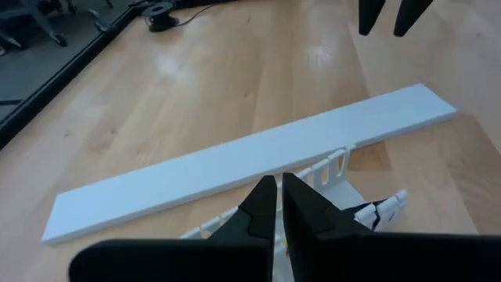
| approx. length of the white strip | 39.1 centimetres |
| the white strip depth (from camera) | 23.2 centimetres |
